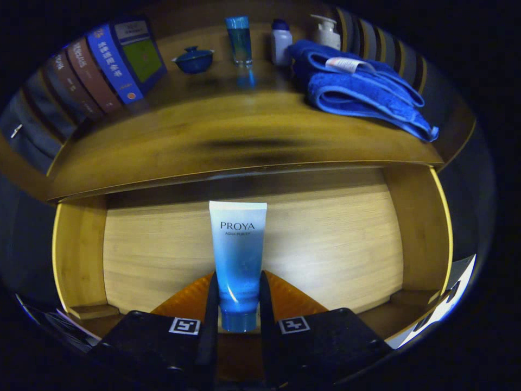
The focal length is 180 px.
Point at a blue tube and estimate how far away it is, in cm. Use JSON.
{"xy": [237, 218], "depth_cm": 10.2}
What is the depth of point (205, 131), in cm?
13.5
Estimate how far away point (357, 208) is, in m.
0.192
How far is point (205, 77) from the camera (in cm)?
19.8
